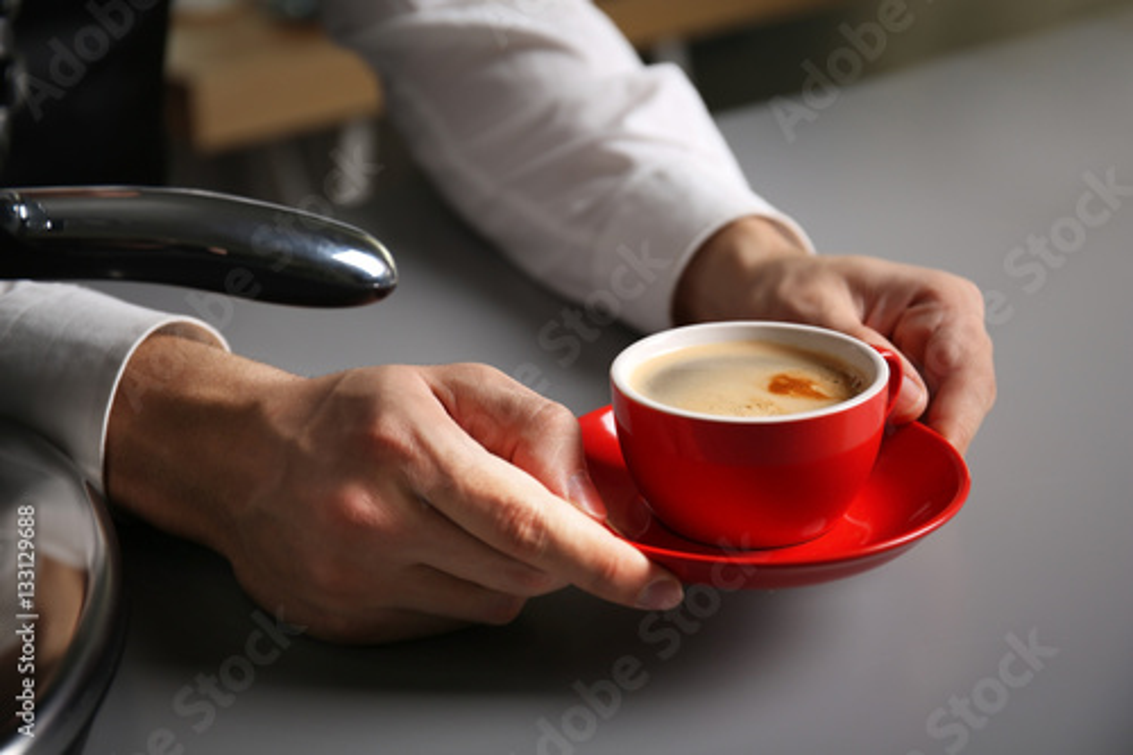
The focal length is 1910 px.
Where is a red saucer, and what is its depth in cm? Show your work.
Location: (844, 552)
Opposite edges: (612, 520), (966, 497)
Size in the image = sqrt((966 - 612)^2 + (520 - 497)^2) = 355 px
Actual size ≈ 13.1 cm
Depth = focal length * actual size / size in the image = 1910 * 13.1 / 355 = 70.5 cm
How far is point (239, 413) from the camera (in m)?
0.748
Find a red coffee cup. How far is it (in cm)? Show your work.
Location: (753, 450)
Opposite edges: (626, 459), (882, 427)
Size in the image = sqrt((882 - 626)^2 + (459 - 427)^2) = 258 px
Actual size ≈ 9.3 cm
Depth = focal length * actual size / size in the image = 1910 * 9.3 / 258 = 68.8 cm
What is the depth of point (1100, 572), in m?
0.702
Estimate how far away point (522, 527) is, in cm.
66.2
